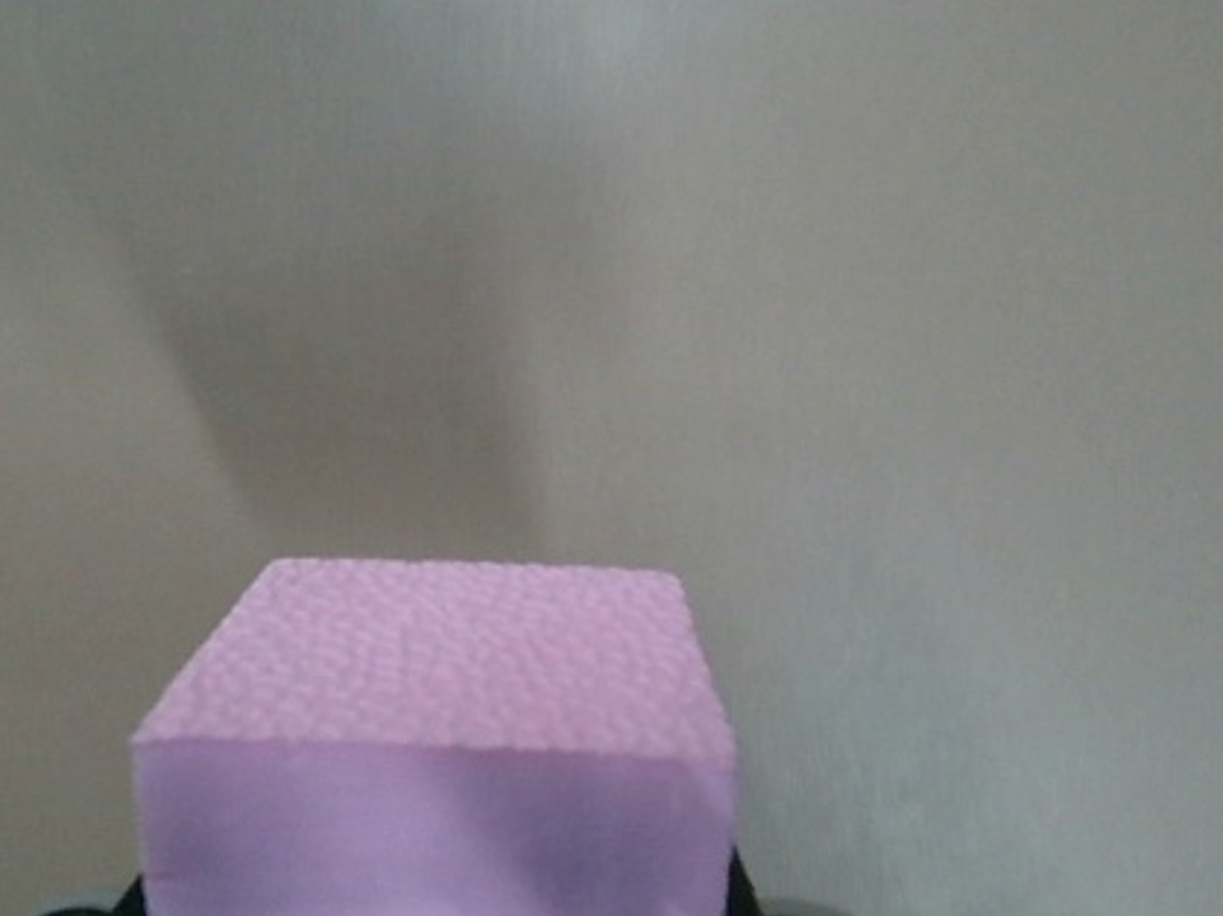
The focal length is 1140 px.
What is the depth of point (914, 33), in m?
0.233
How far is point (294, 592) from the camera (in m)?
0.147
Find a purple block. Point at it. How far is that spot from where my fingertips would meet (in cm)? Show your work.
Where the fingertips would meet: pixel (461, 871), depth ≈ 16.4 cm
Purple block: pixel (437, 782), depth ≈ 11.1 cm
Ahead = object depth - fingertip depth = 11.1 - 16.4 = -5.3 cm
Right of the fingertips ≈ 0.1 cm
Down from the fingertips ≈ -2.9 cm
Total distance = sqrt(ahead^2 + right^2 + down^2) = sqrt((-5.3)^2 + 0.1^2 + (-2.9)^2) = 6.0 cm
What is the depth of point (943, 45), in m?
0.233
